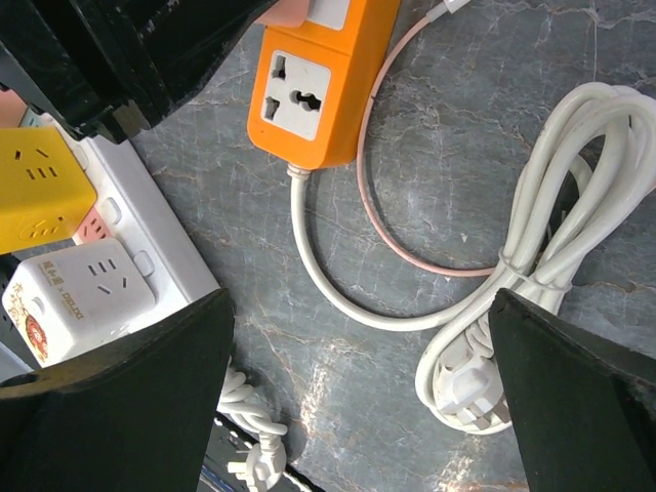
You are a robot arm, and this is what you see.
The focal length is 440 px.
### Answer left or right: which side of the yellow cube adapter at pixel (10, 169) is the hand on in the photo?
Right.

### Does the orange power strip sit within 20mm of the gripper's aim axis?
No.

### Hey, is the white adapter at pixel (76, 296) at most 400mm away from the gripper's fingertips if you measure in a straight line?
Yes.

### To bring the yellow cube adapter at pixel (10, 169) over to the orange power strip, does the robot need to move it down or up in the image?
Up.

